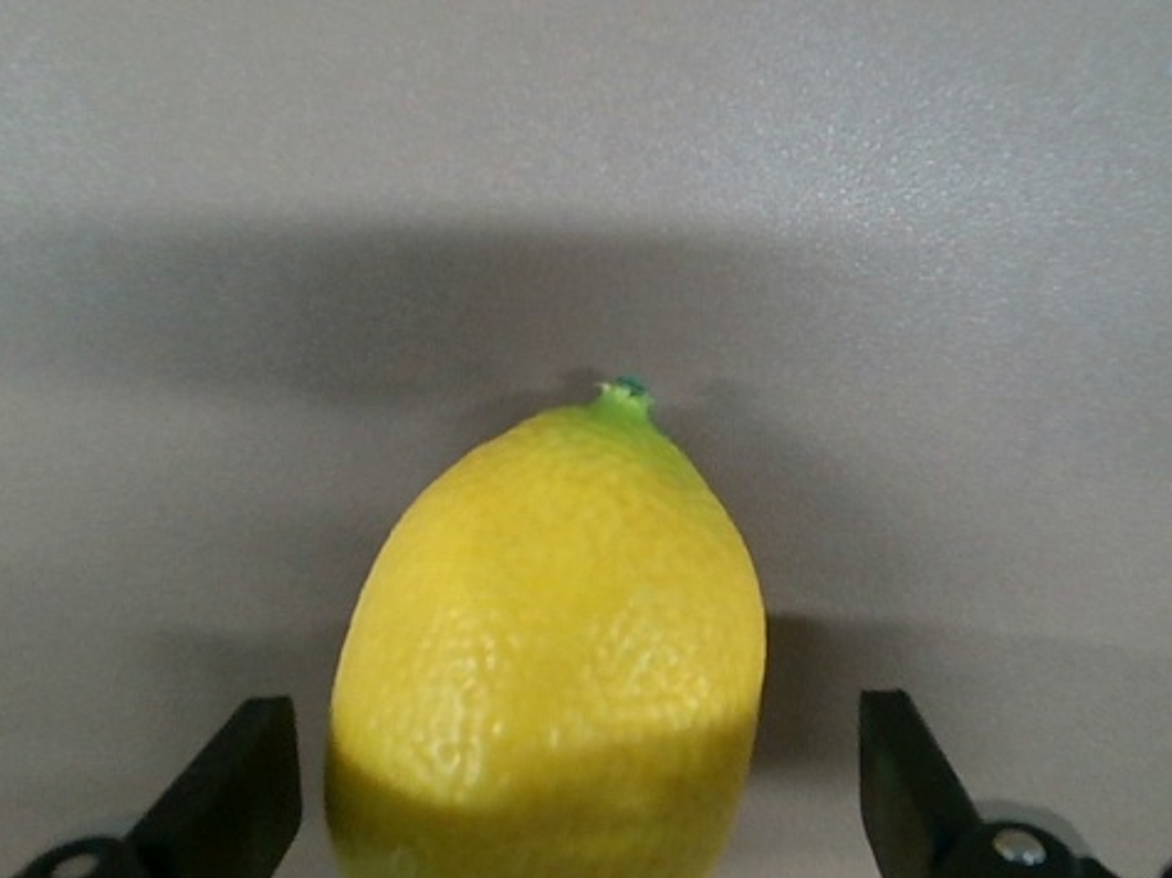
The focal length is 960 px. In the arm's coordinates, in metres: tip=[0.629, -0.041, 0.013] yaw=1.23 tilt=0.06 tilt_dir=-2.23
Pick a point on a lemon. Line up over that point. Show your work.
Lemon: at (552, 671)
Spot straight below the gripper: (581, 708)
Gap right in the image ≈ 0.001 m
Gap up in the image ≈ 0.022 m
Image right, in the arm's axes = (cos(yaw), sin(yaw)) = (cos(1.23), sin(1.23)) = (0.334, 0.942)
Image up, in the arm's axes = (-sin(yaw), cos(yaw)) = (-0.942, 0.334)
Move = gap right · image right + gap up · image up = 0.001 · (0.334, 0.942) + 0.022 · (-0.942, 0.334) = (-0.020, 0.008) m
New position = tip + move = (0.629, -0.041) + (-0.020, 0.008) = (0.609, -0.033) m
Distance to move = √((-0.020)² + 0.008²) = 0.022 m
Already lined up (within 0.02 m)? 0.022 ≥ 0.02, so no
